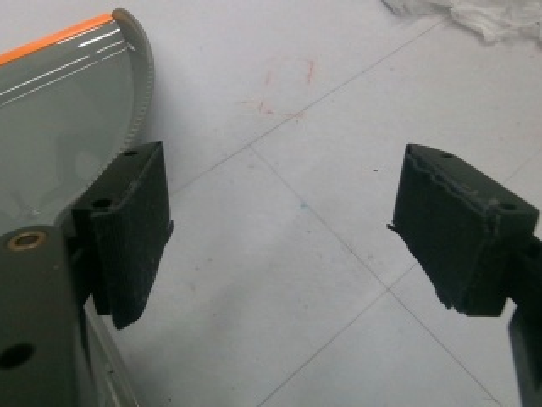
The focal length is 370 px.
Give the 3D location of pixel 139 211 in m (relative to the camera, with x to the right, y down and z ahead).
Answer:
(-0.030, 0.002, 0.084)

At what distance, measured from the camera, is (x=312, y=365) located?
137 millimetres

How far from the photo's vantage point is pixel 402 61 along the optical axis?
0.690ft

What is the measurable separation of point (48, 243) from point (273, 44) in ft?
0.605

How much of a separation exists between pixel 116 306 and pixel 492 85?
8.41 inches

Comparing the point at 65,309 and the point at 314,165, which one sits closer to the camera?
the point at 65,309

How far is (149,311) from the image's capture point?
0.480ft

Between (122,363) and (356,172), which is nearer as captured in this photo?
(122,363)

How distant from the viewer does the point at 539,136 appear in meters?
0.184

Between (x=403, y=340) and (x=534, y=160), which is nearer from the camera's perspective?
(x=403, y=340)

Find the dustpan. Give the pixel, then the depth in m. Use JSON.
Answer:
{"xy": [4, 144], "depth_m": 0.185}

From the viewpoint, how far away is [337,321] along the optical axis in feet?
0.475

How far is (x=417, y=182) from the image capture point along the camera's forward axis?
0.100m

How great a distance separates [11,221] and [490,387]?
0.687 ft

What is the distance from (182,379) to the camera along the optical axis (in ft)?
0.441

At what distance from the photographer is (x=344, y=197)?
0.171m

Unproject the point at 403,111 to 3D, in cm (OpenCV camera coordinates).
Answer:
(7.0, -4.8, 19.4)

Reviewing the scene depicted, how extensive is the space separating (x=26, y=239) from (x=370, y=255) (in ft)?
0.412
